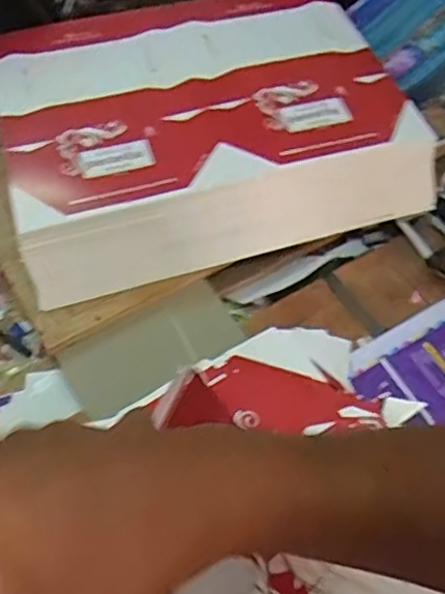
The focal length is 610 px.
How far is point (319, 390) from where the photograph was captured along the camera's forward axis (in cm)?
69.2

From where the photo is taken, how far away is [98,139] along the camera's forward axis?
79.8cm

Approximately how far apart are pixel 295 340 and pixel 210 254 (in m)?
0.163

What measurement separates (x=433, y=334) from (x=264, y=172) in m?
0.292

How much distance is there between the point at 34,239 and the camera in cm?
71.8

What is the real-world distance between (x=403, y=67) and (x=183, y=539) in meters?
1.007

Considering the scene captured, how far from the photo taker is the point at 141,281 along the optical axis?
0.773 m

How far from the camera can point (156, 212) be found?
0.734 metres

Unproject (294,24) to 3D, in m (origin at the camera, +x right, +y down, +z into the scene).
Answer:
(0.109, -0.415, 0.928)

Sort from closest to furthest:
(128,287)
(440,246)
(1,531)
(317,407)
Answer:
(1,531) < (317,407) < (128,287) < (440,246)

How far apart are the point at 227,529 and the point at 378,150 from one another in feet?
2.164

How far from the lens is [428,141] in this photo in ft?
2.660

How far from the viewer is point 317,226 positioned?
2.721 feet

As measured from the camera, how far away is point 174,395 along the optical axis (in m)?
0.387

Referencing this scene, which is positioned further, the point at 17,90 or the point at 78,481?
the point at 17,90

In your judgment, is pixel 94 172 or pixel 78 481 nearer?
pixel 78 481

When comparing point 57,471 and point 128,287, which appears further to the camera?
point 128,287

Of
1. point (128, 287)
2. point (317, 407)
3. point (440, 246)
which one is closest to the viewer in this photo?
point (317, 407)

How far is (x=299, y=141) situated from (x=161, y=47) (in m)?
0.325

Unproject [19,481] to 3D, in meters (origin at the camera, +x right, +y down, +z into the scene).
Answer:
(-0.071, 0.065, 0.211)

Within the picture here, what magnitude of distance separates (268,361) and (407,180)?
323mm

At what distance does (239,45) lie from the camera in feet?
3.135

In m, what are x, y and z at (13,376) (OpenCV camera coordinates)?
(-0.266, 0.101, 0.771)
